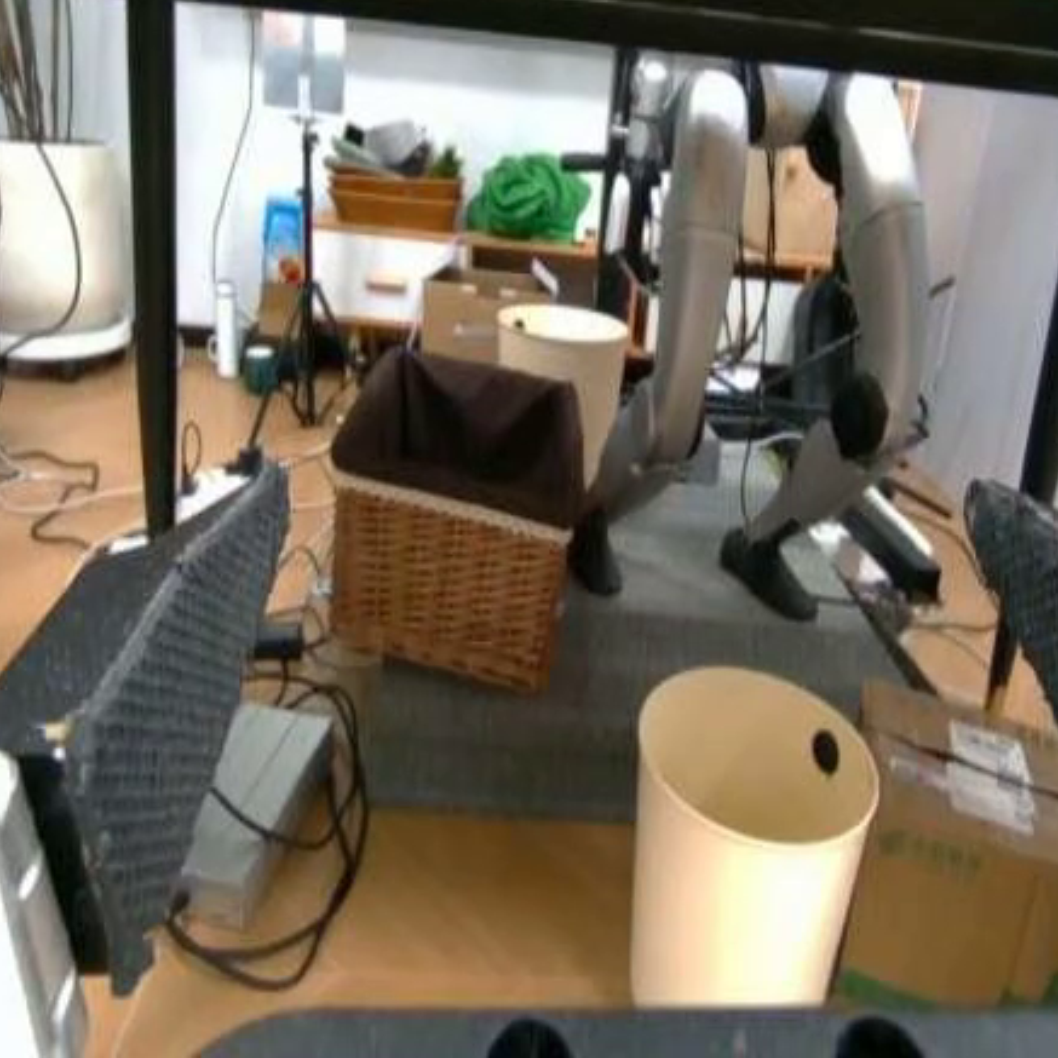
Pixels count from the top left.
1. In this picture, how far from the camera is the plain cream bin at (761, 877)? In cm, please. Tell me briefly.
66.3 centimetres from the camera.
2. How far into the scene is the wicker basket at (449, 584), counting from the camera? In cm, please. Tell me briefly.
Close to 102.2 centimetres.
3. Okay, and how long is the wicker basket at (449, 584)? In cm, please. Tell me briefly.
About 29.5 centimetres, I think.
